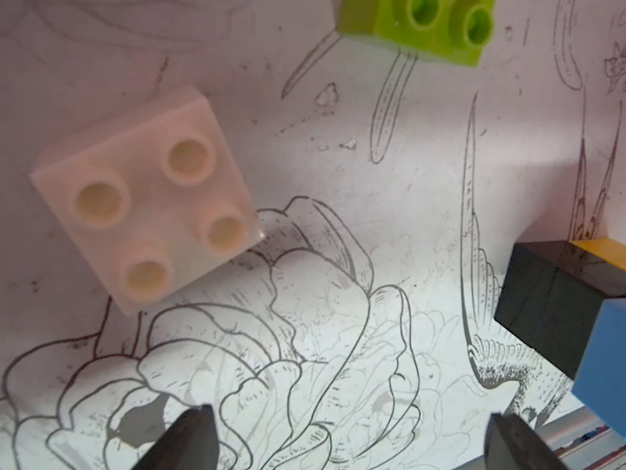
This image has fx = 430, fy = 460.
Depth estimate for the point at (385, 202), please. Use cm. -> 13.0 centimeters.
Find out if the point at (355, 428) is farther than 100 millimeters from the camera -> Yes.
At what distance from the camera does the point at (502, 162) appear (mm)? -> 143 millimeters.
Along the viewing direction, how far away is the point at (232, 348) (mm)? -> 129 millimeters.
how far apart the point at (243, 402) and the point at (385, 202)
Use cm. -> 7.1 centimeters.
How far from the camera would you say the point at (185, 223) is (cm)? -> 8.7 centimeters.
